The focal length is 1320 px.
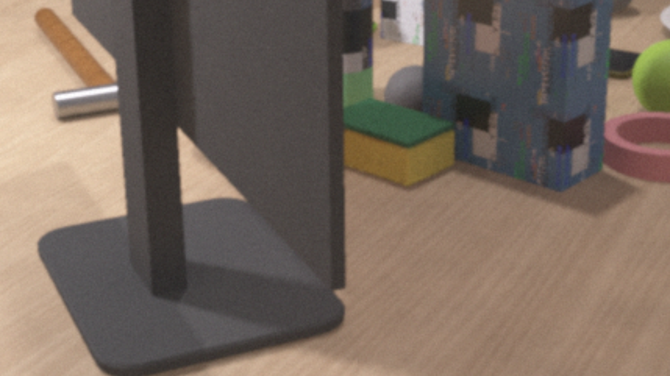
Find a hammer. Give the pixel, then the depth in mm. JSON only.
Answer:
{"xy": [83, 67], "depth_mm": 1315}

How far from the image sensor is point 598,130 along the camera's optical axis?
1.09 meters

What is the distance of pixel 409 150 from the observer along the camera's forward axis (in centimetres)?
107.6

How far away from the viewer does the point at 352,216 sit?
103.9 centimetres

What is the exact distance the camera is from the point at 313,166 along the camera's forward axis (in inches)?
25.69

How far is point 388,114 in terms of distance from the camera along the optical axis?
1131 mm

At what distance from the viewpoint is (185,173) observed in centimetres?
112.0

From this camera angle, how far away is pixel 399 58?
55.01 inches

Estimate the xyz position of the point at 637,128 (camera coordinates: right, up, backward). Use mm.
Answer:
(267, 52, -1164)

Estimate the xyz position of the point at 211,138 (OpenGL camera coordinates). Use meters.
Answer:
(-0.075, 0.030, -0.803)

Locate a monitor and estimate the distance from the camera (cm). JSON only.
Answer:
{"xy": [206, 27], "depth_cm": 77.3}

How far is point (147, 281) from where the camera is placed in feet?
2.98

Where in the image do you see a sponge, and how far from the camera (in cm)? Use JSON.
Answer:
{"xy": [395, 141], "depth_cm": 108.0}
